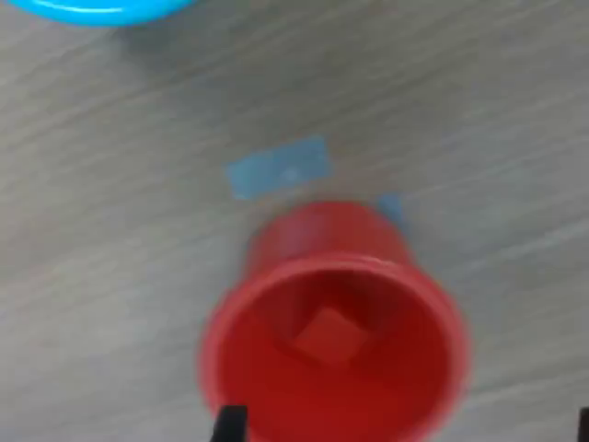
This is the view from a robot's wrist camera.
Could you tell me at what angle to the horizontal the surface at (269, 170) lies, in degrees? Approx. 0°.
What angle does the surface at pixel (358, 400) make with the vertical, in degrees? Approx. 1°.
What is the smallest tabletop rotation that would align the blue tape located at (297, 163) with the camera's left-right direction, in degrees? Approx. 18°.
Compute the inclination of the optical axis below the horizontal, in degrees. Approx. 66°.
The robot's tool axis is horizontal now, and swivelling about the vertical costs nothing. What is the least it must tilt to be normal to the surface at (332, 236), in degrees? Approx. 9°.
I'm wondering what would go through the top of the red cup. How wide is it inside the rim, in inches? Approx. 3.3 inches.
